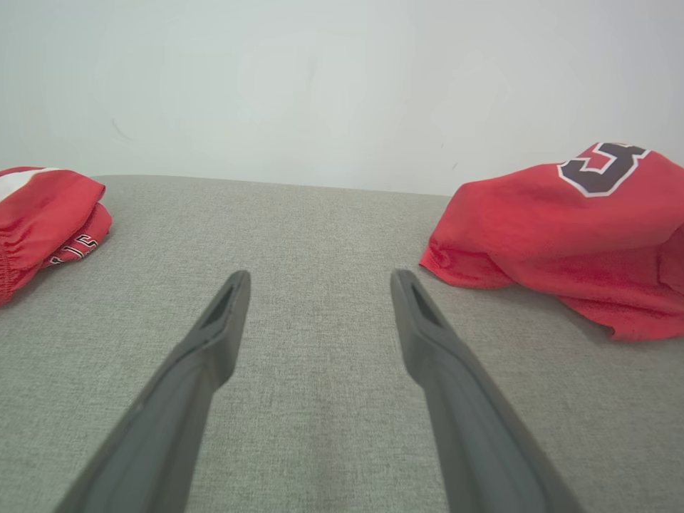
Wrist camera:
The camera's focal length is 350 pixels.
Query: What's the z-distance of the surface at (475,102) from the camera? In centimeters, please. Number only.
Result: 60.2
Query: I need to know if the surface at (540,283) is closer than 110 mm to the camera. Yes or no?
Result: No.
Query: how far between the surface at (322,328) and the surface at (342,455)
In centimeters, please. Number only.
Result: 8.3
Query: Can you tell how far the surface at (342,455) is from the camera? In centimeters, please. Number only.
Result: 17.0
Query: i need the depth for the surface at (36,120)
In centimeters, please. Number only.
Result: 53.1
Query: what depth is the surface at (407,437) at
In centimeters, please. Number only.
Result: 18.1
